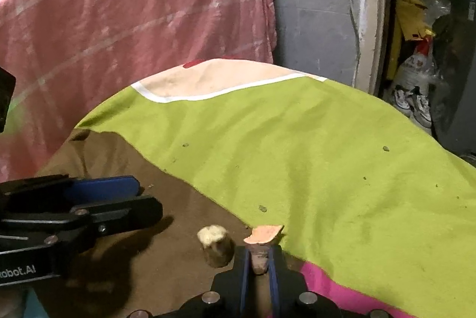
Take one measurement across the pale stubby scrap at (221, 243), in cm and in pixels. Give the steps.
Physical size ≈ 1.7 cm
Edges: (202, 251), (232, 240)
Apparent size = √((232 − 202)² + (251 − 240)²) = 32 px
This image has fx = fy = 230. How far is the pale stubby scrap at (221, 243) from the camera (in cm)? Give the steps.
Distance = focal length × physical size / apparent size = 230 × 1.7 / 32 = 12.2 cm
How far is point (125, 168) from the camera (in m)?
0.17
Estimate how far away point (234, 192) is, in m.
0.15
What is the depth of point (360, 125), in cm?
18.0
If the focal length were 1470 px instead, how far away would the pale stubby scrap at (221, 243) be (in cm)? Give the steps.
Distance = focal length × physical size / apparent size = 1470 × 1.7 / 32 = 78.1 cm
